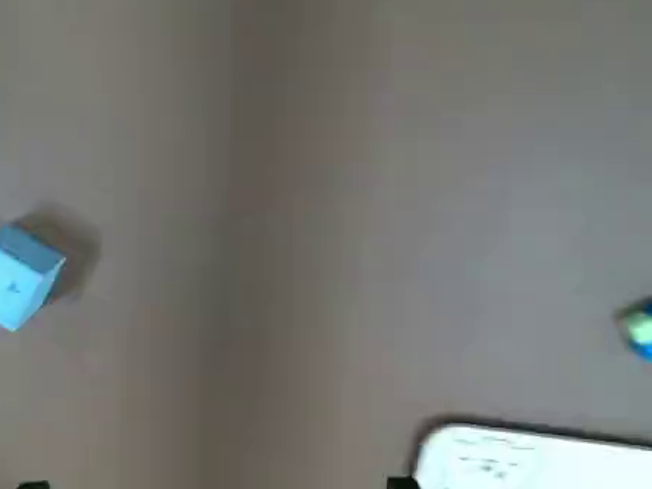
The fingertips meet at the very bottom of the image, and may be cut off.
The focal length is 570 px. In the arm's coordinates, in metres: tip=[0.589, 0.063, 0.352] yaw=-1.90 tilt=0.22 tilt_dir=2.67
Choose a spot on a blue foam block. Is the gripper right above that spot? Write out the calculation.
Blue foam block: at (5, 278)
Where the gripper would land: (259, 214)
Gap right in the image: about -0.204 m
Gap up in the image: about -0.041 m
Image right, in the arm's axes = (cos(yaw), sin(yaw)) = (cos(-1.90), sin(-1.90)) = (-0.323, -0.946)
Image up, in the arm's axes = (-sin(yaw), cos(yaw)) = (0.946, -0.323)
Move = gap right * image right + gap up * image up = -0.204 * (-0.323, -0.946) + (-0.041) * (0.946, -0.323) = (0.027, 0.206) m
New position = tip + move = (0.589, 0.063) + (0.027, 0.206) = (0.616, 0.269) m
Distance to move = sqrt(0.027^2 + 0.206^2) = 0.208 m
Lined up (within 0.02 m)? 0.208 >= 0.02, so no
